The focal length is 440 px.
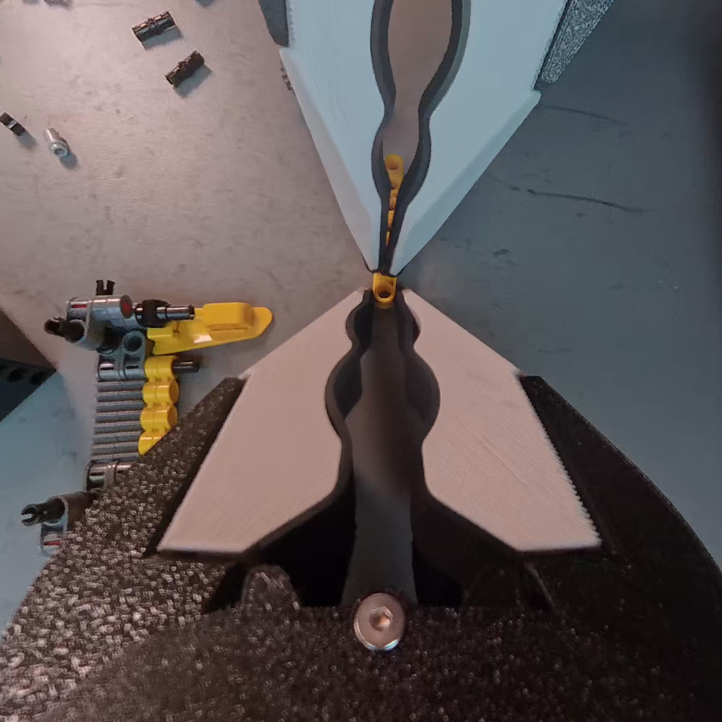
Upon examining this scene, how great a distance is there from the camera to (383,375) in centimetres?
15.0

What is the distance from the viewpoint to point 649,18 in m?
0.166

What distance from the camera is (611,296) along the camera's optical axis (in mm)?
148

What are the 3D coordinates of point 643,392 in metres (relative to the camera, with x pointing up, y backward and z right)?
(-0.010, -0.142, 0.095)

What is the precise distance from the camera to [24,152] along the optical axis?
0.567ft

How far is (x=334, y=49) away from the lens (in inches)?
3.75

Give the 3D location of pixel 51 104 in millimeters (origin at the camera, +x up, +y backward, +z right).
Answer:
(100, -176, -118)

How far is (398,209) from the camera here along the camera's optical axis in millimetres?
120

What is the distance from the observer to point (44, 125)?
174 mm

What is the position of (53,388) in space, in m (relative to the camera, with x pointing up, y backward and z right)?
(-0.008, -0.156, -0.101)

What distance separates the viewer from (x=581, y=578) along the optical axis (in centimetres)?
6.0

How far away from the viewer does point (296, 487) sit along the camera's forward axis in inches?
2.93

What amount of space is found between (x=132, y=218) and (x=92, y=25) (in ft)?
0.291
